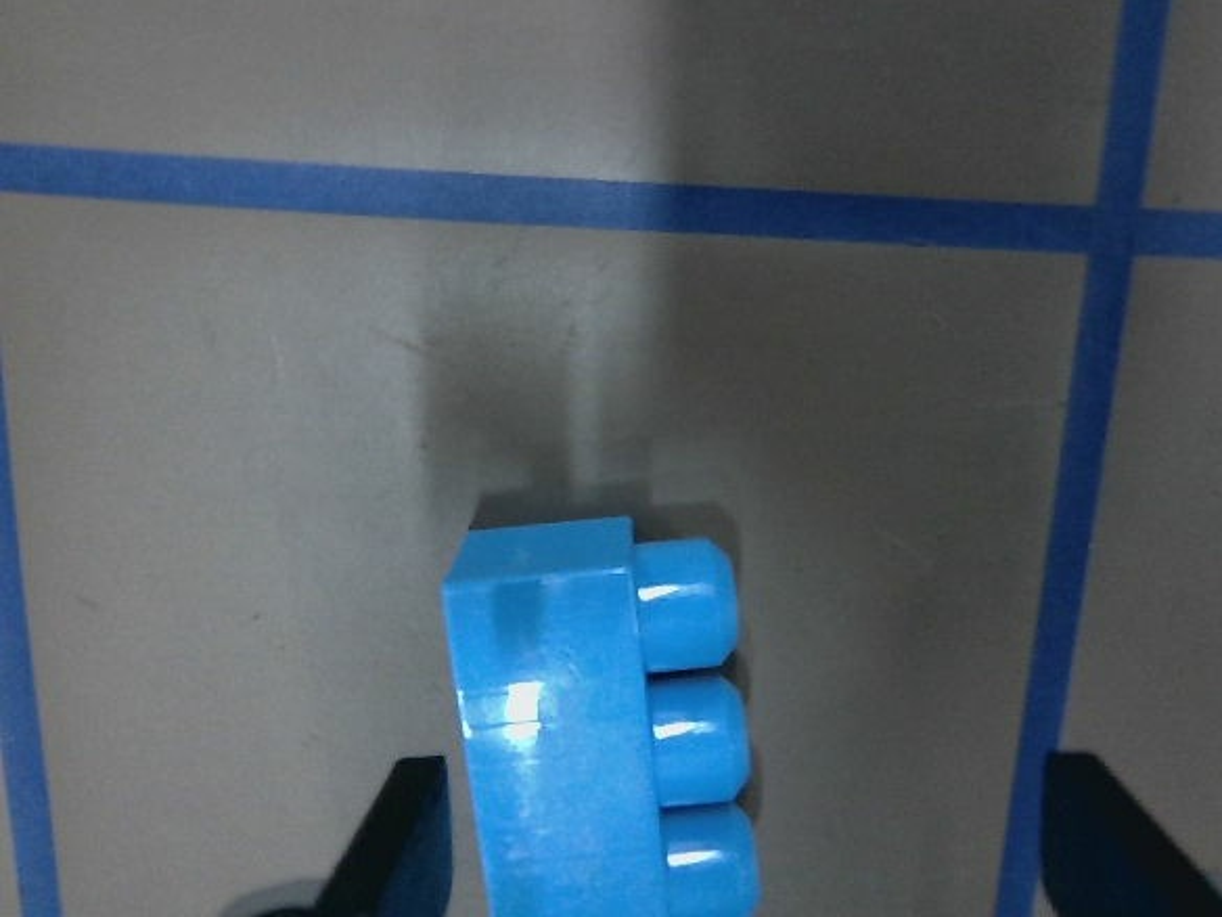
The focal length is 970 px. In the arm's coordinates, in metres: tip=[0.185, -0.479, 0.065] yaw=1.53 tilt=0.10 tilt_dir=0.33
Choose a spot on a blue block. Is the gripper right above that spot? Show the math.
Blue block: at (607, 758)
Where the gripper would land: (731, 667)
Gap right in the picture: about -0.025 m
Gap up in the picture: about -0.015 m
Picture right, in the arm's axes = (cos(yaw), sin(yaw)) = (cos(1.53), sin(1.53)) = (0.041, 0.999)
Picture up, in the arm's axes = (-sin(yaw), cos(yaw)) = (-0.999, 0.041)
Move = gap right * picture right + gap up * picture up = -0.025 * (0.041, 0.999) + (-0.015) * (-0.999, 0.041) = (0.014, -0.026) m
Target = tip + move = (0.185, -0.479) + (0.014, -0.026) = (0.199, -0.505) m
Length of the move = sqrt(0.014^2 + (-0.026)^2) = 0.030 m
Lined up (within 0.02 m)? 0.030 >= 0.02, so no
